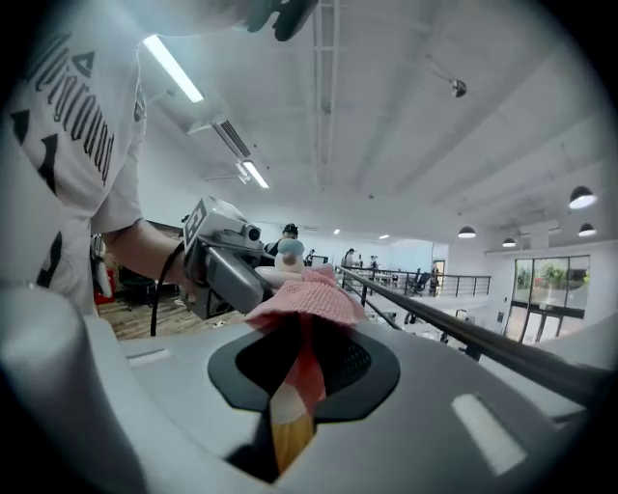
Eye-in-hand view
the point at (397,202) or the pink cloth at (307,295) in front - the pink cloth at (307,295)
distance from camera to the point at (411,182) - 3.4 meters
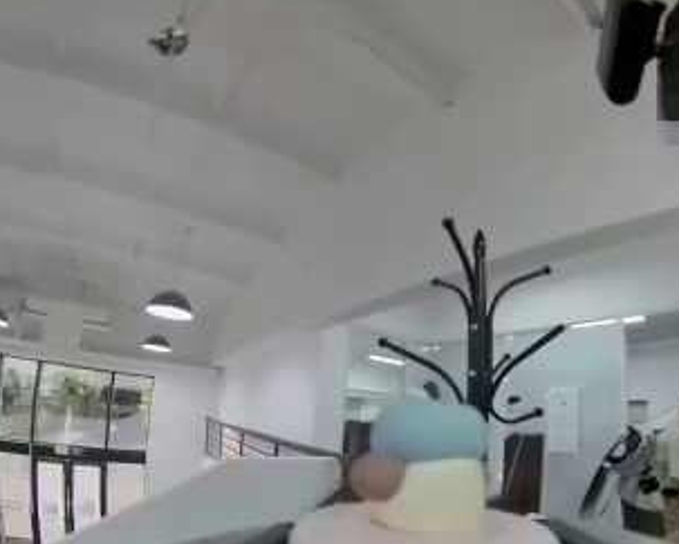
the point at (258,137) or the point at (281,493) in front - the point at (281,493)
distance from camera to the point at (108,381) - 5.5 meters
